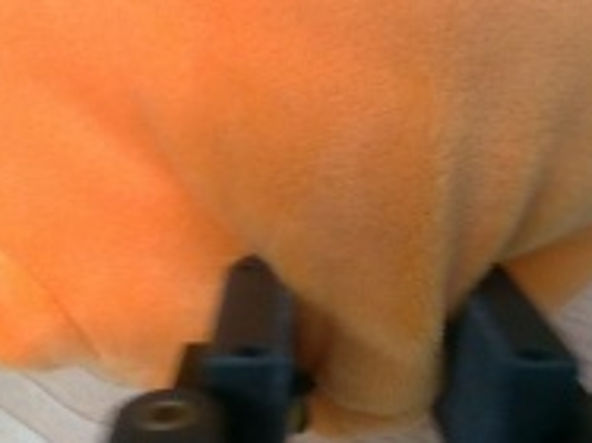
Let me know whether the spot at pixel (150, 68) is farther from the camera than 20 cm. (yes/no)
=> no
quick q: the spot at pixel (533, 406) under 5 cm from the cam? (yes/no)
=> no
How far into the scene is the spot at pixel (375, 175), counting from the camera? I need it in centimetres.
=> 7.8
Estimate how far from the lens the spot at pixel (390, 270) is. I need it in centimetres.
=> 8.4
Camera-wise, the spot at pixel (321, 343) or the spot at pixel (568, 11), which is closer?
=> spot at pixel (568, 11)
